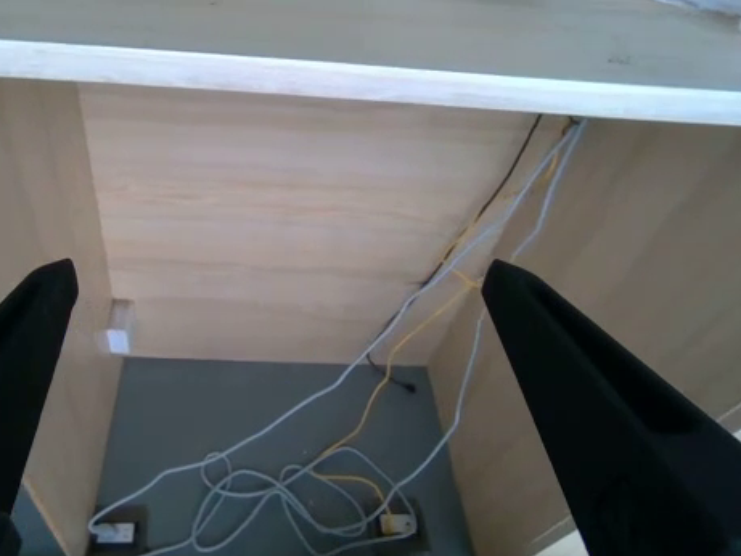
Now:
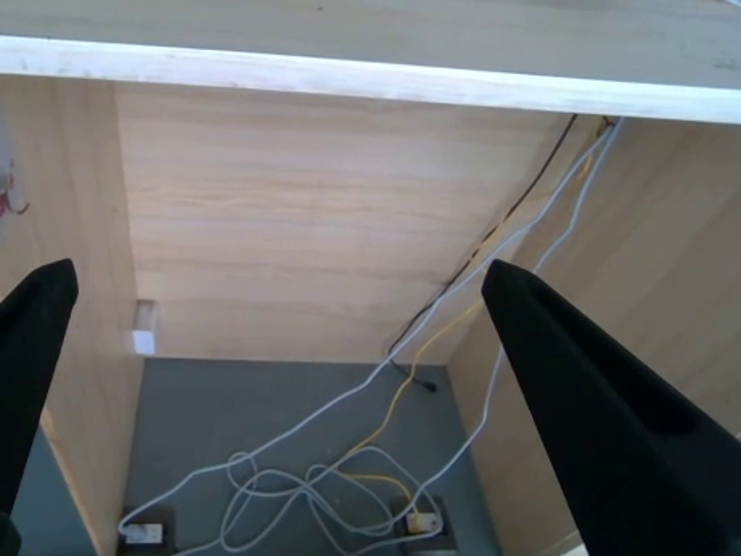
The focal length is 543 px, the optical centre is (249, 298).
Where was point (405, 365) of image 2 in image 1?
[382, 365]
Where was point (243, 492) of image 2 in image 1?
[216, 492]
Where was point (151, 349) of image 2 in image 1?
[126, 348]
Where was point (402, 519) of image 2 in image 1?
[375, 520]
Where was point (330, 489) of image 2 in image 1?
[304, 489]
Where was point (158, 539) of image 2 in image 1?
[129, 538]
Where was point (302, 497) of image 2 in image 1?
[276, 497]
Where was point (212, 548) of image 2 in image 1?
[184, 548]
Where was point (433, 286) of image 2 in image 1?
[407, 286]
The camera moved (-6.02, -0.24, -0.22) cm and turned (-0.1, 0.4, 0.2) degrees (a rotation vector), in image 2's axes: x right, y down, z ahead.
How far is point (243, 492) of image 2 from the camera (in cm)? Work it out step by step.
Match in image 1: (216, 492)
Lens distortion: small
Corrected for the turn = (216, 492) rotated by (0.1, -0.4, -0.2) degrees = (213, 491)
Shift in x = 213 - 243 = -30 px
Pixels from centre = 213 - 249 = -36 px
Depth = (focal length * move right - pixels from centre * move ahead) / shift = (543 * (-6.02) - (-36) * (-0.22)) / (-30) = (-3268.86 - 7.92) / (-30) = -3276.78 / (-30) = 109.2 cm
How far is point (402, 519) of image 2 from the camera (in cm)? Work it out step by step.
Match in image 1: (375, 520)
Lens distortion: small
Corrected for the turn = (375, 520) rotated by (0.1, -0.4, -0.2) degrees = (372, 518)
Shift in x = 372 - 402 = -30 px
Pixels from centre = 372 - 249 = 123 px
Depth = (focal length * move right - pixels from centre * move ahead) / shift = (543 * (-6.02) - 123 * (-0.22)) / (-30) = (-3268.86 - (-27.06)) / (-30) = -3241.8 / (-30) = 108.1 cm
